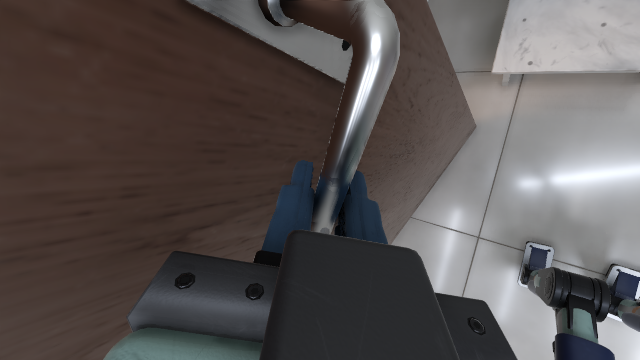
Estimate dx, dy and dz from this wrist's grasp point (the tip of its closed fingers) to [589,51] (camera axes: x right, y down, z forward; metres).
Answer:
(0.626, -0.303, 0.420)

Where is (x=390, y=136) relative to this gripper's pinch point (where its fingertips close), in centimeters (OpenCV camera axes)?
(8.4, -5.7, 15.1)

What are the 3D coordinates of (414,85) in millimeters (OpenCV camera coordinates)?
(104, -104, 272)

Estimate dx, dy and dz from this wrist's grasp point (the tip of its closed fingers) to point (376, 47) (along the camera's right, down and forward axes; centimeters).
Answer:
(1.4, -4.4, -8.1)

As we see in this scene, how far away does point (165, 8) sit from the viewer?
83 mm

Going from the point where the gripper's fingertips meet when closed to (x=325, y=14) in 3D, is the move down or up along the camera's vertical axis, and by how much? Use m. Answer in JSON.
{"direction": "up", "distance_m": 0.059}

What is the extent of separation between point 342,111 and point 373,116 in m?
0.012

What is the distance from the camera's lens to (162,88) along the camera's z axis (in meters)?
0.096

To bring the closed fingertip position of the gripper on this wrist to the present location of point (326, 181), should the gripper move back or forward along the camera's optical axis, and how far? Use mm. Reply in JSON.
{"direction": "back", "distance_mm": 48}

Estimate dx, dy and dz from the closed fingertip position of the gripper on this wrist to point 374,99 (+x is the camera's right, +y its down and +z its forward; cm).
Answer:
(1.5, -3.1, -7.2)

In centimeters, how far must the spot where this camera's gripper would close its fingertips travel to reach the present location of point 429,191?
96.7

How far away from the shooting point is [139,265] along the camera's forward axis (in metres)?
0.138

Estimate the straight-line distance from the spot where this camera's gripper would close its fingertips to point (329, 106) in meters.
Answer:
0.061

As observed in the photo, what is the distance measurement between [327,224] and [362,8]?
0.098 metres

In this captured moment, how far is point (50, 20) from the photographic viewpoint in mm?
67

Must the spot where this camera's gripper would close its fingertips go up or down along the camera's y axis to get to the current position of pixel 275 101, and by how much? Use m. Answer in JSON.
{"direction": "up", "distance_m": 0.047}

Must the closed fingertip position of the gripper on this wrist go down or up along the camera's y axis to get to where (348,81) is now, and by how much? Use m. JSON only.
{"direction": "up", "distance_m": 0.037}

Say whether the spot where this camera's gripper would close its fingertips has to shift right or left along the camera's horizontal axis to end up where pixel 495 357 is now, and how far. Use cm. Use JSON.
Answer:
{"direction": "right", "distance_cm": 4.0}

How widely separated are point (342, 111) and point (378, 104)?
0.013 metres

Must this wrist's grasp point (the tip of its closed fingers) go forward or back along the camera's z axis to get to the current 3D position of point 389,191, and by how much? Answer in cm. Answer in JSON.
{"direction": "forward", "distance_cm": 32.4}
